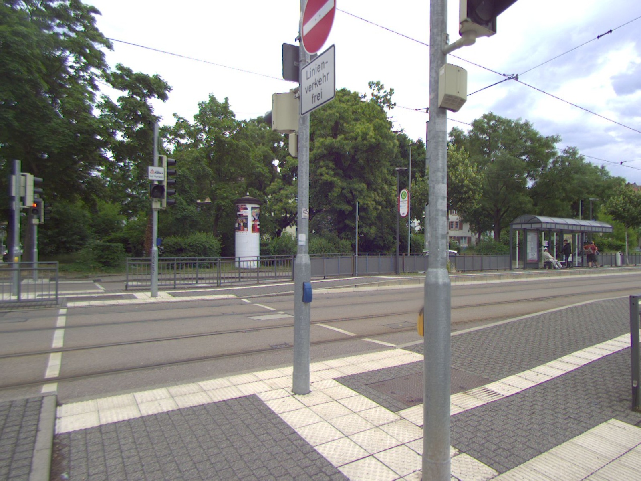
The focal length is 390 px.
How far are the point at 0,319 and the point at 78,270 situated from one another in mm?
12353

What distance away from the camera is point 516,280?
1600cm

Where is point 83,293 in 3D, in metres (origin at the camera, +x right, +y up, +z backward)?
(-6.26, -1.35, -10.49)

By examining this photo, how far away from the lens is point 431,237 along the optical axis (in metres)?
2.35

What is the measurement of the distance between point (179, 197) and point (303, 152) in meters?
20.5

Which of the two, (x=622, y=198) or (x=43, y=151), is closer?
(x=43, y=151)

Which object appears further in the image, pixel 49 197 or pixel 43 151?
pixel 49 197

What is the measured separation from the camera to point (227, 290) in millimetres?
11563

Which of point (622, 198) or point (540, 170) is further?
point (540, 170)

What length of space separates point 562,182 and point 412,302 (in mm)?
32074

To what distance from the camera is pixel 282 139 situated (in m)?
3.83

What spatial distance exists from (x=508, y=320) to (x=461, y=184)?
11.5 m

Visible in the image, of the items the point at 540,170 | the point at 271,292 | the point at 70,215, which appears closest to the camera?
the point at 271,292

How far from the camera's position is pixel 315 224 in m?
33.7

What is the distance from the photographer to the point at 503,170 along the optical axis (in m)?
35.1

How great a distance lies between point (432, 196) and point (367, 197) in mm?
23950

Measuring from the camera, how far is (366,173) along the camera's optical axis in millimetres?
27537

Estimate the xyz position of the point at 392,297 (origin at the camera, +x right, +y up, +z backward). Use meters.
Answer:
(1.97, -1.51, -10.80)

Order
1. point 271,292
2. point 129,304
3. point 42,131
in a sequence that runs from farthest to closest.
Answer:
point 42,131
point 271,292
point 129,304

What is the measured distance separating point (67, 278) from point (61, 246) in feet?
45.8

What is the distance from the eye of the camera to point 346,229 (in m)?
26.7

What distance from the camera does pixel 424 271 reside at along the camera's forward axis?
91.9 inches

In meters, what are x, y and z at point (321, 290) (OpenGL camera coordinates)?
(0.05, -1.47, -12.14)
